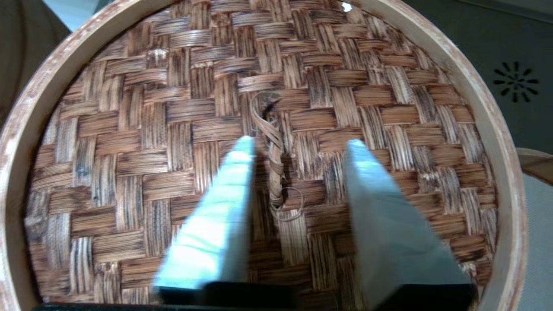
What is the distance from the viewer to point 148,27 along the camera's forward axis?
0.545 feet

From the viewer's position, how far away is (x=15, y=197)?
134 millimetres

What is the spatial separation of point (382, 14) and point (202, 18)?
0.355ft

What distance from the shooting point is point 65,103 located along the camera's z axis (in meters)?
0.152

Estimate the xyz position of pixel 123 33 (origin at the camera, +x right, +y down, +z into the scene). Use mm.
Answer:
(-90, -74, 164)

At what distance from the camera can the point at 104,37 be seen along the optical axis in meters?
0.158

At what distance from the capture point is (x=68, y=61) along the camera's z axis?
0.494 feet

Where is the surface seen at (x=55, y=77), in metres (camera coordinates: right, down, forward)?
(-0.117, -0.043, 0.147)

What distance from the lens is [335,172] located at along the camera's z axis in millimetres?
149

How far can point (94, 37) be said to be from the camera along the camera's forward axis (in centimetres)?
15.5

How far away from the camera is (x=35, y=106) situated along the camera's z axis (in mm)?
142

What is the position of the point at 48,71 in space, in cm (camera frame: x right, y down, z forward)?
(-12.0, -4.6, 14.7)

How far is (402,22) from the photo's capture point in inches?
6.46

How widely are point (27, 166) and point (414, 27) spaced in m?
0.221
